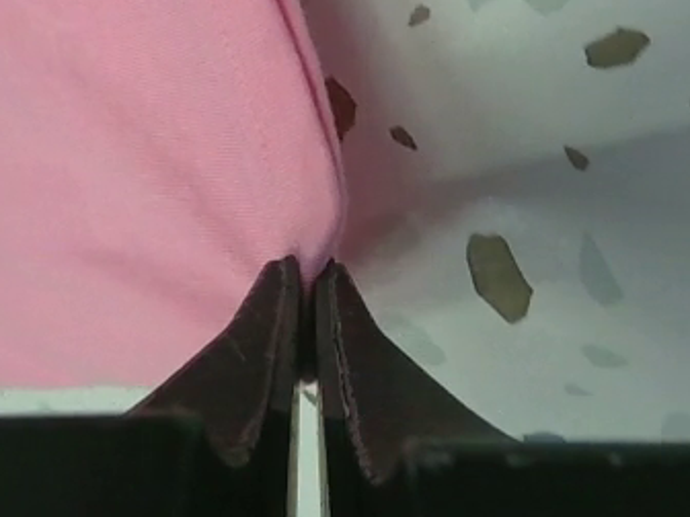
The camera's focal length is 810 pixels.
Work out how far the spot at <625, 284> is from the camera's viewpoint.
5.9 inches
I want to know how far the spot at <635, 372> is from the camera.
6.3 inches
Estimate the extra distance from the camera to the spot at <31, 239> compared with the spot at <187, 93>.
2.3 inches
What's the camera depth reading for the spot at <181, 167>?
7.5 inches
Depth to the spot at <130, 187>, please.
8.0 inches
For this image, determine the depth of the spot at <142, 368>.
9.4 inches
